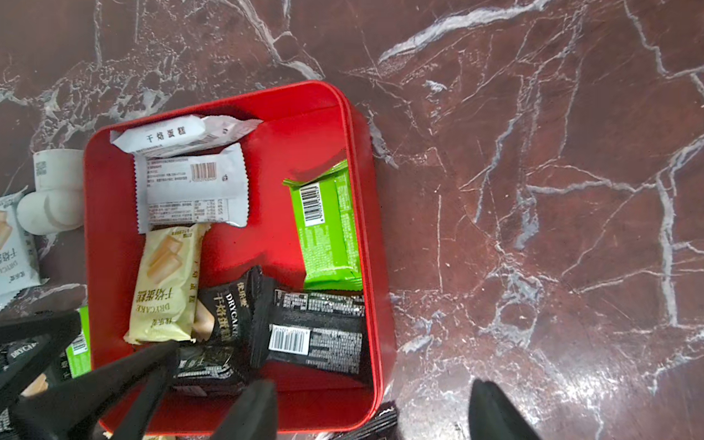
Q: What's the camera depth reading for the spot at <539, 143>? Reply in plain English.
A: The depth of the spot at <539, 143> is 0.236 m.
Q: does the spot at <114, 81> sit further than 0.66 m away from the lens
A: No.
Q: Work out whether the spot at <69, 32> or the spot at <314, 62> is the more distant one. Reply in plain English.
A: Between the spot at <69, 32> and the spot at <314, 62>, the more distant from the lens is the spot at <69, 32>.
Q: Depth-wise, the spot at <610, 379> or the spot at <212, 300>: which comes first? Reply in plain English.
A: Between the spot at <610, 379> and the spot at <212, 300>, the lens is nearest to the spot at <610, 379>.
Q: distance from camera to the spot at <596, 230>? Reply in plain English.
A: The distance from the camera to the spot at <596, 230> comes out to 0.228 m.
